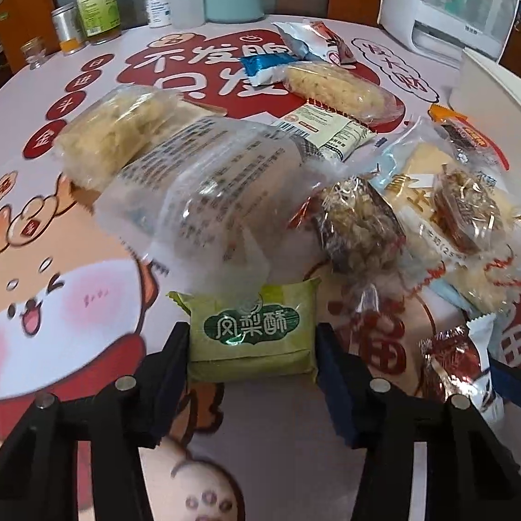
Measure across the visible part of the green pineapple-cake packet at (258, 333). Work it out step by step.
Real size: about 5.0 cm
Endpoints: (190, 340), (315, 328)
Apparent size = sqrt((315 - 190)^2 + (340 - 328)^2) = 126 px
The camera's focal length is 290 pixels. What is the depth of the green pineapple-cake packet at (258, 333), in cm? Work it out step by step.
Distance = focal length * real size / apparent size = 290 * 5.0 / 126 = 11.5 cm
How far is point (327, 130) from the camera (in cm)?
18.9
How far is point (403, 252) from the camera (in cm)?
12.9
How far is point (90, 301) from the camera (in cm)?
14.2
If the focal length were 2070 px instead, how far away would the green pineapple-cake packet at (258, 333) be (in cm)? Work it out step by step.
Distance = focal length * real size / apparent size = 2070 * 5.0 / 126 = 82.1 cm
